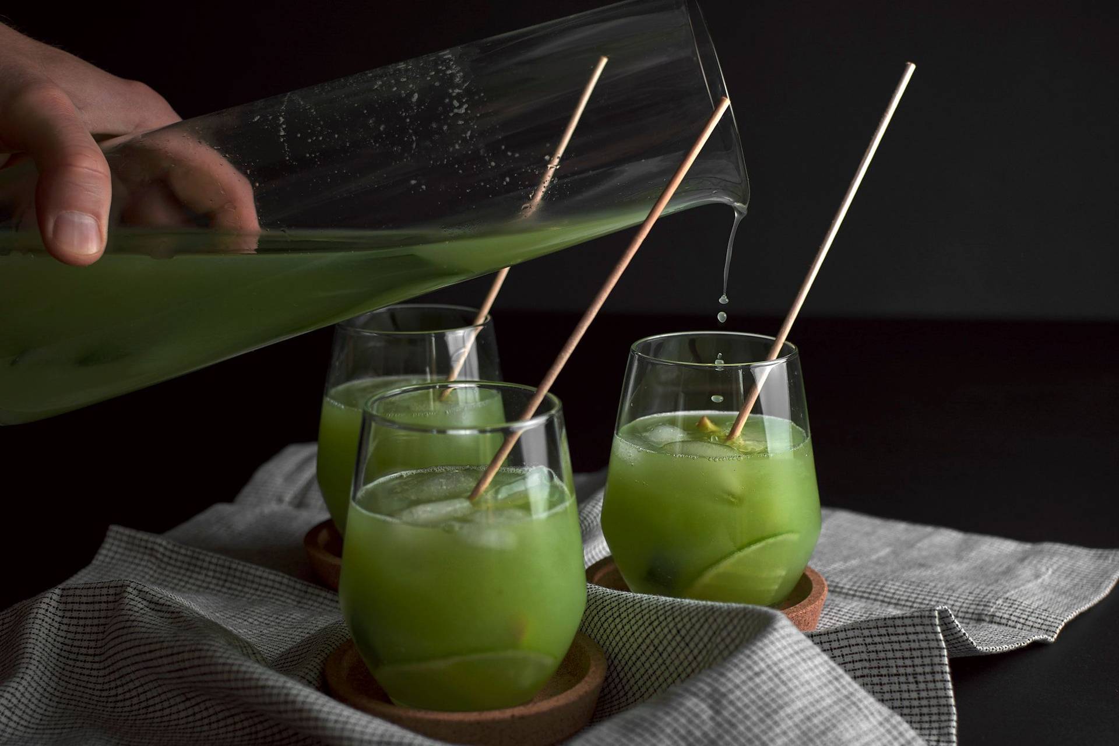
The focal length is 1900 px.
please estimate depth for the stemless drinking glass at pixel (462, 552)

0.589 m

please estimate depth for the lime slice at pixel (469, 681)

0.603 m

please estimate depth for the ice cube at pixel (700, 450)

0.689 m

please estimate depth for the glass rim at pixel (496, 428)

0.585 m

please estimate depth for the wooden straw at pixel (601, 298)

0.624 m

Actual length of the lime slice at pixel (469, 681), please.

0.055 m

Which thing is bigger actually, the glass rim at pixel (496, 428) or the ice cube at pixel (700, 450)?

the glass rim

Tell me how wide the stemless drinking glass at pixel (462, 552) is.

0.074 m

